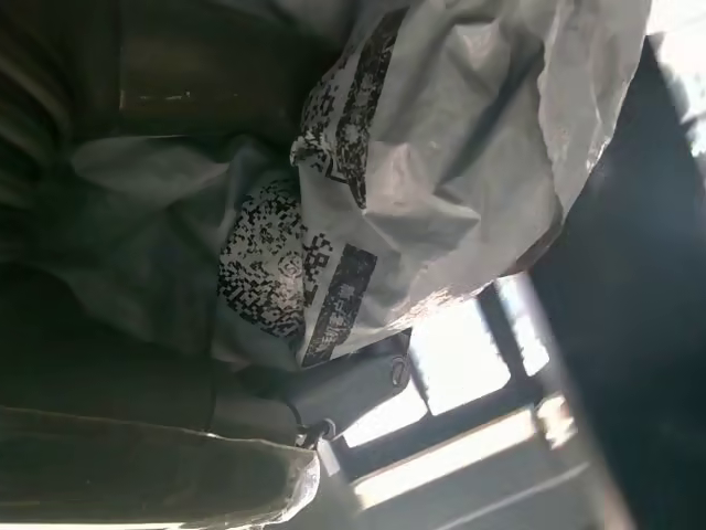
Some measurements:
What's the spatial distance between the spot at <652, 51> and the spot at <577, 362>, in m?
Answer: 0.199 m.
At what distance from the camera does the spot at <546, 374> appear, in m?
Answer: 0.301 m.
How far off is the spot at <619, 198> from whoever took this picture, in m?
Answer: 0.288 m.
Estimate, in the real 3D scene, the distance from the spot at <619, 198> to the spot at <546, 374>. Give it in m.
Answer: 0.120 m.
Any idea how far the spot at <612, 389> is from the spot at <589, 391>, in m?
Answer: 0.015 m.
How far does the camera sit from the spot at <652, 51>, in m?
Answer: 0.286 m.
